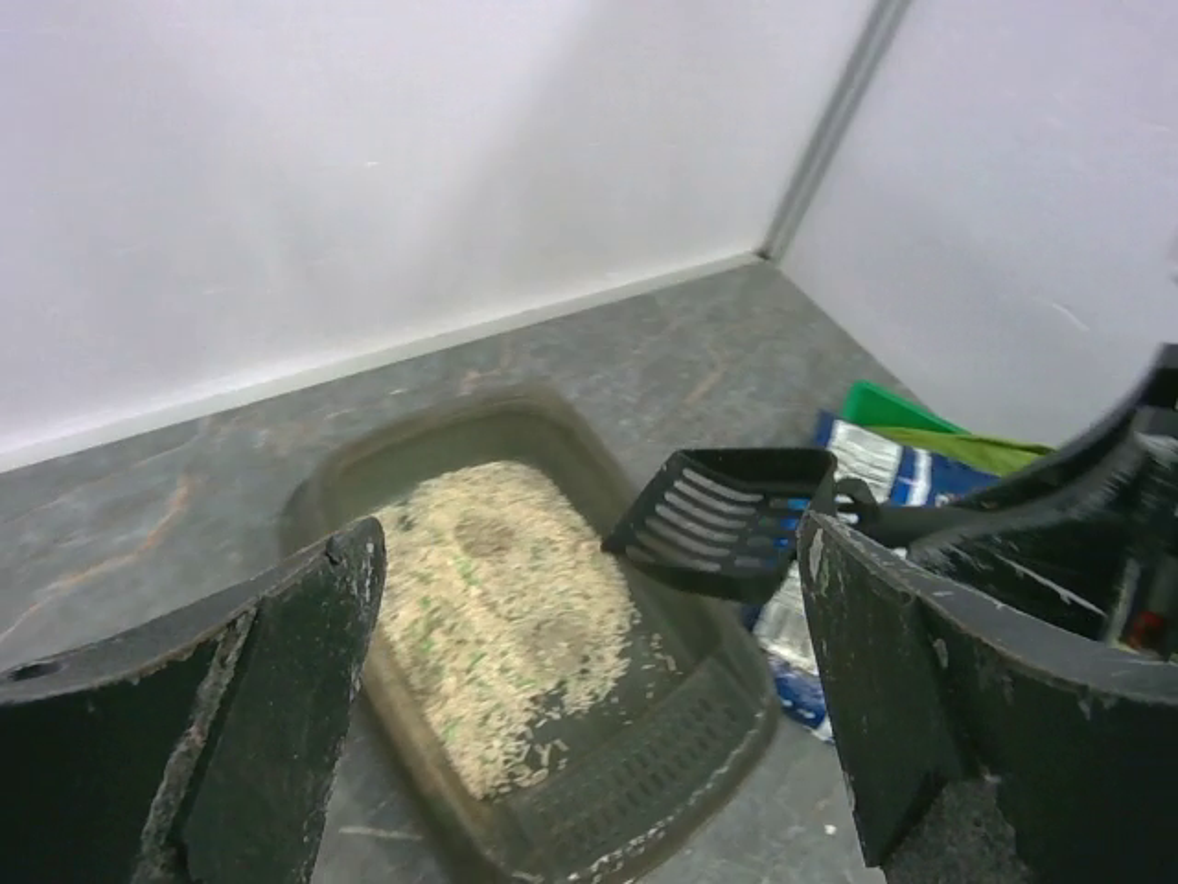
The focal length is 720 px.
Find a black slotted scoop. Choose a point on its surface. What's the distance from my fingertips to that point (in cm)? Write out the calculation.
Where the fingertips would meet: at (589, 538), depth ≈ 14.9 cm
Black slotted scoop: at (709, 525), depth ≈ 41.0 cm
Ahead = object depth − fingertip depth = 41.0 − 14.9 = 26.1 cm
Right of the fingertips ≈ 6.4 cm
Down from the fingertips ≈ 2.7 cm
Distance = √(ahead² + right² + down²) = √(26.1² + 6.4² + 2.7²) = 27.0 cm
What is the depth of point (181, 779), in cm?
7.9
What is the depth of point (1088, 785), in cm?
6.2
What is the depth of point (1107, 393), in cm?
74.8
